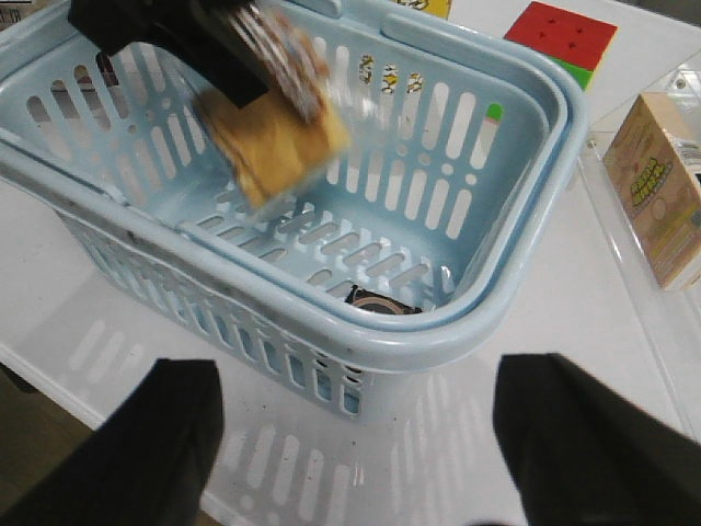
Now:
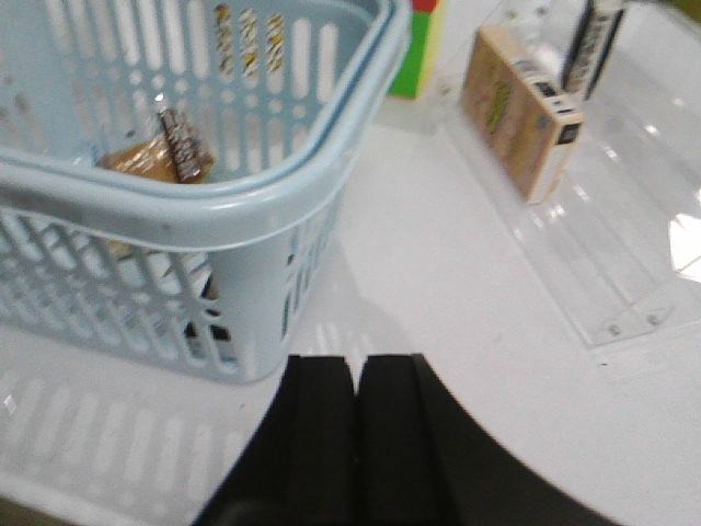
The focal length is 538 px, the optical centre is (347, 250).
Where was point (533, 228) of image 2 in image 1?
[661, 316]
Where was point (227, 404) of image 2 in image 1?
[338, 437]
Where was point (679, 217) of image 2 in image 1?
out of view
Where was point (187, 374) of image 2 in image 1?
[308, 400]
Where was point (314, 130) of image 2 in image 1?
[487, 267]
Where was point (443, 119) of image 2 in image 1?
[584, 173]
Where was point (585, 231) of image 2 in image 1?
out of view
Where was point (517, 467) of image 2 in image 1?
on the gripper
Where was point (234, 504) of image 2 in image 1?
on the gripper
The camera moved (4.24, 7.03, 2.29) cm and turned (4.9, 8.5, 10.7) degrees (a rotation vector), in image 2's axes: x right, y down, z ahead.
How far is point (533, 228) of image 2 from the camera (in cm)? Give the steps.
Same point in image 1: (661, 316)
Lens distortion: small
Without the rotation = (661, 316) rotated by (-4.9, -8.5, -10.7) degrees = (575, 308)
Parallax in y = 308 - 228 = 80 px
Pixels from centre = 308 - 250 = 58 px
Depth = (focal length × move down - pixels from centre × move ahead) / parallax = (538 × 7.03 - 58 × 2.29) / 80 = (3782.14 - 132.82) / 80 = 3649.32 / 80 = 45.6 cm
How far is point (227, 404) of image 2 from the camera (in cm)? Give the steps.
Same point in image 1: (338, 437)
Lens distortion: small
Without the rotation = (338, 437) rotated by (-4.9, -8.5, -10.7) degrees = (297, 498)
Parallax in y = 498 - 404 = 94 px
Pixels from centre = 498 - 250 = 248 px
Depth = (focal length × move down - pixels from centre × move ahead) / parallax = (538 × 7.03 - 248 × 2.29) / 94 = (3782.14 - 567.92) / 94 = 3214.22 / 94 = 34.2 cm
